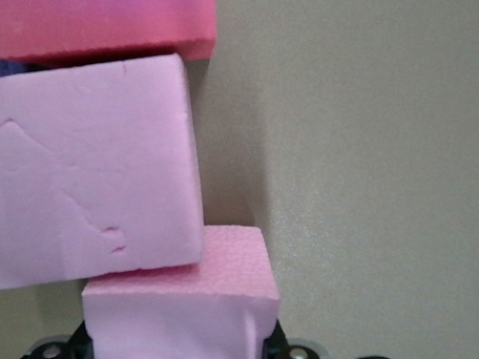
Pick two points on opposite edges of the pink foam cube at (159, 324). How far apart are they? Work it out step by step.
Real size ≈ 5.7 cm
Opposite edges: (86, 324), (274, 324)
Size in the image = 274 - 86 = 188 px
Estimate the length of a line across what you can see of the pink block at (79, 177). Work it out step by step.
Real size ≈ 5.8 cm
Opposite edges: (65, 69), (92, 275)
Size in the image = √((92 - 65)² + (275 - 69)²) = 208 px
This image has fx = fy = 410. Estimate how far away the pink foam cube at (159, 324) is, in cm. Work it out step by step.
Depth = focal length · real size / size in the image = 410 · 5.7 / 188 = 12.4 cm
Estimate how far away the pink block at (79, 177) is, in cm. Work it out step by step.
Depth = focal length · real size / size in the image = 410 · 5.8 / 208 = 11.4 cm
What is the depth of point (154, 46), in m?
0.109
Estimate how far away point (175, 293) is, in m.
0.121
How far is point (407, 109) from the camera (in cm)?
17.3
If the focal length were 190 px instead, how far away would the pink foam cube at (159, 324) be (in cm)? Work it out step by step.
Depth = focal length · real size / size in the image = 190 · 5.7 / 188 = 5.8 cm
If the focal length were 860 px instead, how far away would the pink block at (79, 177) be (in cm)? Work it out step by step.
Depth = focal length · real size / size in the image = 860 · 5.8 / 208 = 24.0 cm
